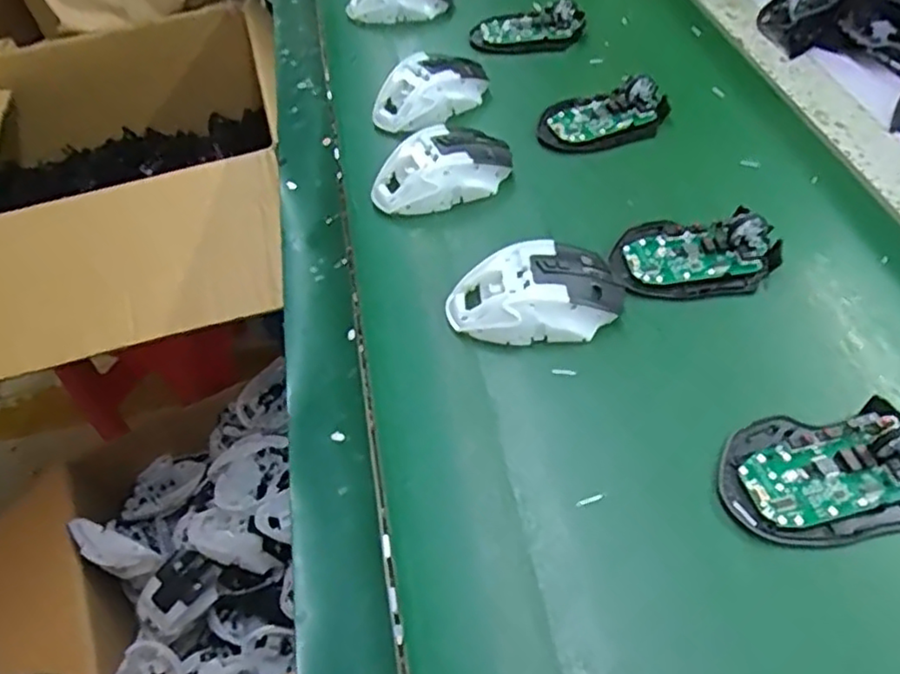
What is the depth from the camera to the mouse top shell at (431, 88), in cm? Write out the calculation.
Edges: (372, 110), (487, 77)
True size across the line of sight ≈ 11.1 cm
Size in the image = √((487 − 372)² + (110 − 77)²) = 120 px
Focal length ≈ 660 px
Distance = focal length × true size ÷ size in the image = 660 × 11.1 ÷ 120 = 61.0 cm
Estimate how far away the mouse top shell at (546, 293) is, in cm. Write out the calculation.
Edges: (447, 297), (624, 297)
True size across the line of sight ≈ 11.9 cm
Size in the image = 624 − 447 = 177 px
Distance = focal length × true size ÷ size in the image = 660 × 11.9 ÷ 177 = 44.4 cm
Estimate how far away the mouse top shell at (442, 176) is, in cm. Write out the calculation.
Edges: (370, 193), (509, 148)
True size across the line of sight ≈ 11.9 cm
Size in the image = √((509 − 370)² + (193 − 148)²) = 146 px
Distance = focal length × true size ÷ size in the image = 660 × 11.9 ÷ 146 = 53.8 cm
